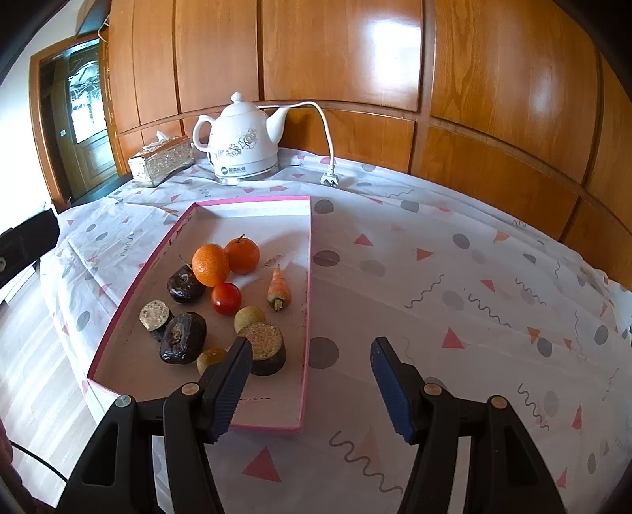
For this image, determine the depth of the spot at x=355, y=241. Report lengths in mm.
311 mm
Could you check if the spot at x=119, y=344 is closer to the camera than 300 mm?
Yes
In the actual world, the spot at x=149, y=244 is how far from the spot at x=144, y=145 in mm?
923 mm
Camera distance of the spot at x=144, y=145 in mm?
822 mm
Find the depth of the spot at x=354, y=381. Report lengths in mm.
177 mm
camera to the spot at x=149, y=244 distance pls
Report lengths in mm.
318 mm
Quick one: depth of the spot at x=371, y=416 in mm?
155 mm
